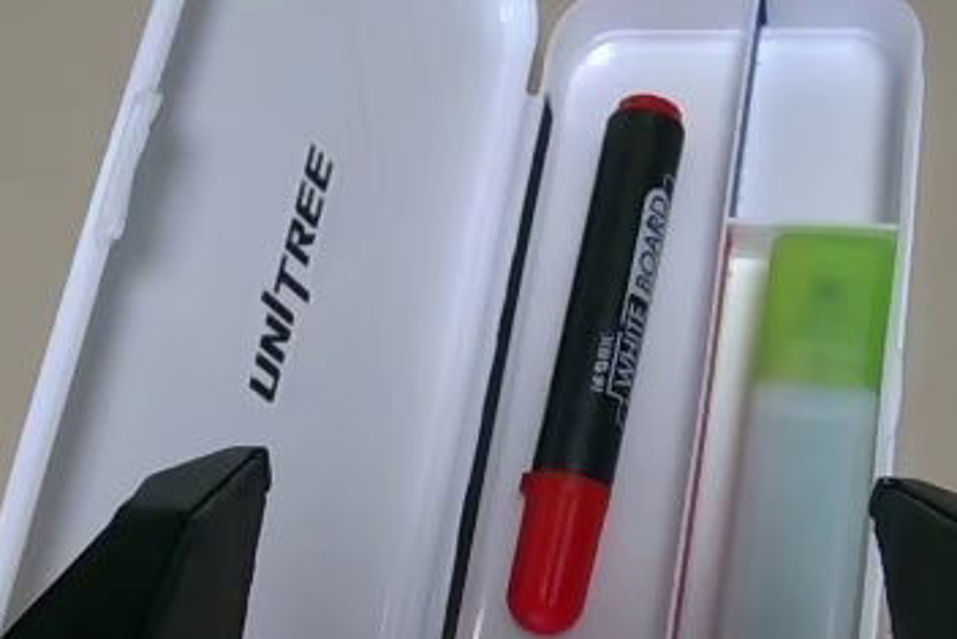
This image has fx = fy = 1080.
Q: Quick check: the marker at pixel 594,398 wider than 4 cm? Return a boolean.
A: False
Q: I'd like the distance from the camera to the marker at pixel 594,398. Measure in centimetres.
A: 23.0 cm
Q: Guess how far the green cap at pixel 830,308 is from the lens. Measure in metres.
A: 0.226 m
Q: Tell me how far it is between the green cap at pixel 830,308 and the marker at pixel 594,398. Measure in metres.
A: 0.053 m
